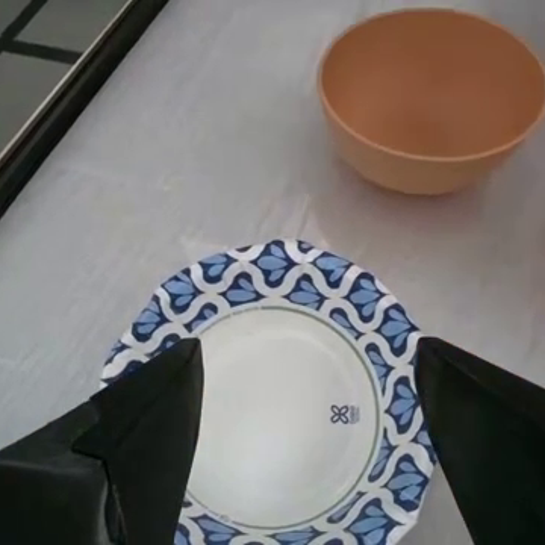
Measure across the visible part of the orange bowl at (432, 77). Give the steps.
True span ≈ 15.2 cm
Opposite edges: (332, 132), (537, 60)
Span in pixels = √((537 - 332)² + (132 - 60)²) = 217 px
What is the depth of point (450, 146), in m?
0.386
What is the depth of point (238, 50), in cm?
47.7
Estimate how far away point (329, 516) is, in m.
0.268
